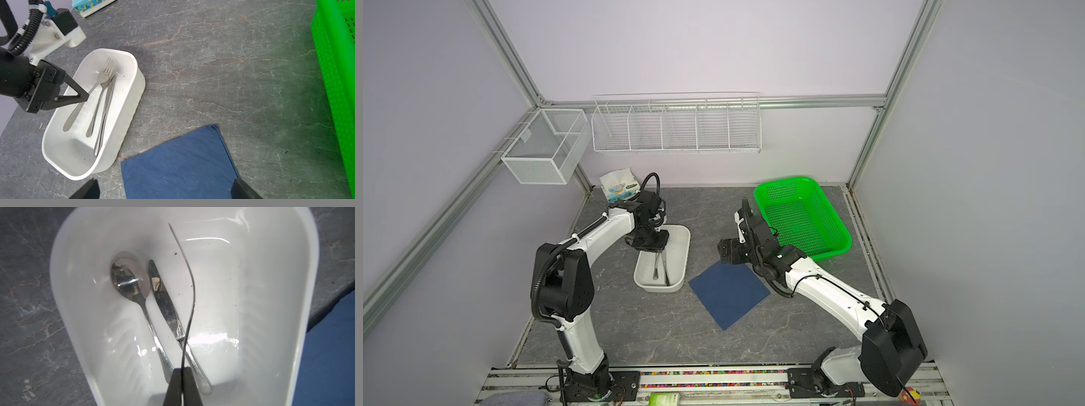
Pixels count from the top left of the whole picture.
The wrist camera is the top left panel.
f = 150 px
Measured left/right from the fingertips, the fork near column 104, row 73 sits 6.0 inches left.
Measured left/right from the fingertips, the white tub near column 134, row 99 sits 2.4 inches left.
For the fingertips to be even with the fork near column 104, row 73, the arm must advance 12.6 inches.
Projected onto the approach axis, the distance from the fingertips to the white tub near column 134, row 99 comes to 8.5 inches.
